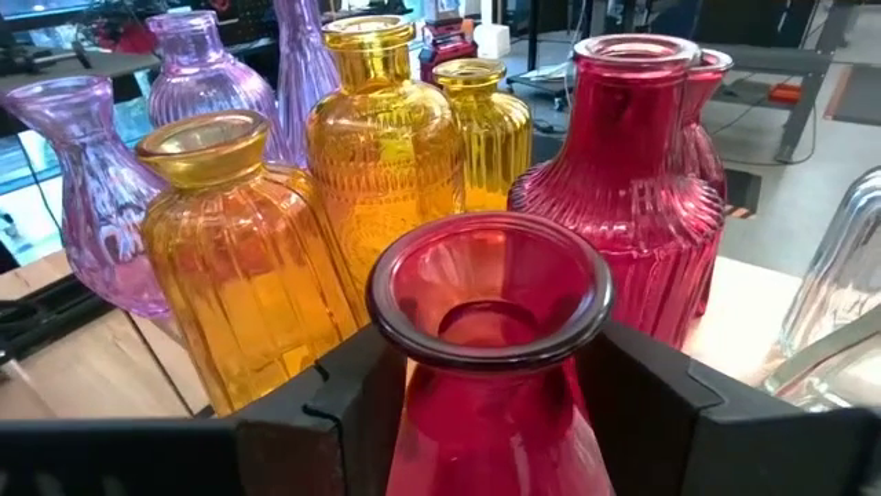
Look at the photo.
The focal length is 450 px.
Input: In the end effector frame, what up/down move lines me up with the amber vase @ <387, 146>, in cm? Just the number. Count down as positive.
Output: -3.4
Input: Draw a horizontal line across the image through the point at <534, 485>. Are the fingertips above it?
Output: yes
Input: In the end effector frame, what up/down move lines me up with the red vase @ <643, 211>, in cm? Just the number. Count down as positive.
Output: -2.5
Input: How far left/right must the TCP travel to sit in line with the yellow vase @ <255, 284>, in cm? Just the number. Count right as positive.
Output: -6.7
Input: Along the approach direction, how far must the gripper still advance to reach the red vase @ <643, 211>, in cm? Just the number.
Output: 1.3
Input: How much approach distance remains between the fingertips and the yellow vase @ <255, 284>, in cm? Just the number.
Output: 2.3
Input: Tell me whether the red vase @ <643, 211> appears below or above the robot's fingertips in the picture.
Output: above
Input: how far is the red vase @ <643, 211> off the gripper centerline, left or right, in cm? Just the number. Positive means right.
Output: 3.8
